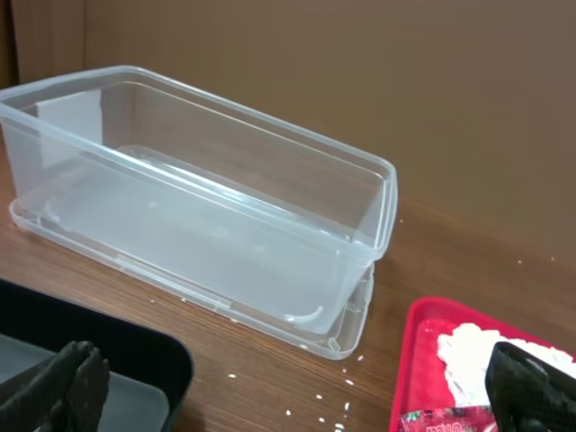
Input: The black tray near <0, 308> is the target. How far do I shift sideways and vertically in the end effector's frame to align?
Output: left by 186 mm, then down by 85 mm
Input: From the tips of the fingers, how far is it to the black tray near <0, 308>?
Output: 241 mm
